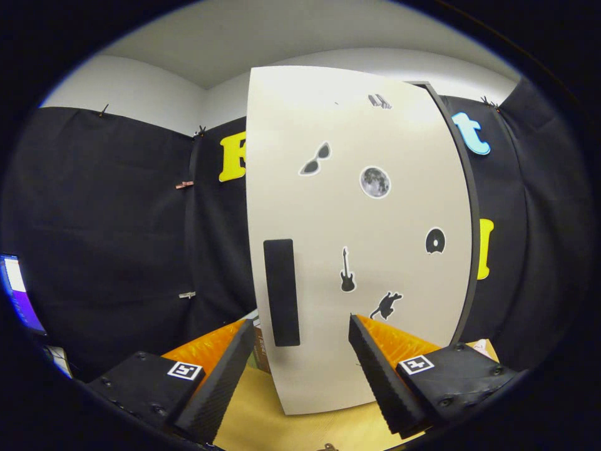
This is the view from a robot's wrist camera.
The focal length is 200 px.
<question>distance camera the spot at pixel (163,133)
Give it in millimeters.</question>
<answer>Somewhere near 918 millimeters.</answer>
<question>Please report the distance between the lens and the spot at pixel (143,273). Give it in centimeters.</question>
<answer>Maybe 76.1 centimeters.</answer>
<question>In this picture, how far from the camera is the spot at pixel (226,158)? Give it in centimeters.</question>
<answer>Maybe 102.6 centimeters.</answer>
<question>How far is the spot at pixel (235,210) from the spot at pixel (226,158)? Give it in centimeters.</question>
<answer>About 34.5 centimeters, straight-line.</answer>
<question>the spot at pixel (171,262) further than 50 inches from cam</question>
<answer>No</answer>
